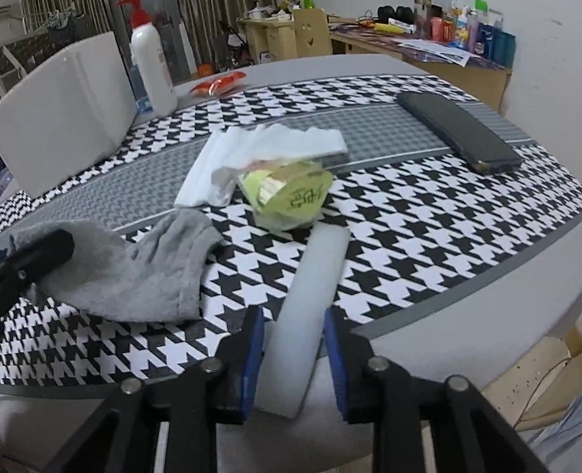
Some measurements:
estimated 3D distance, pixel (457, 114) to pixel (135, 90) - 0.47 meters
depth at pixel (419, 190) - 0.19 meters
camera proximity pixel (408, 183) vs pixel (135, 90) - pixel (408, 183)
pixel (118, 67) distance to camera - 0.29 meters
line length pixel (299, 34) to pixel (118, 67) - 1.06 meters
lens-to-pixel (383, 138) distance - 0.24 meters
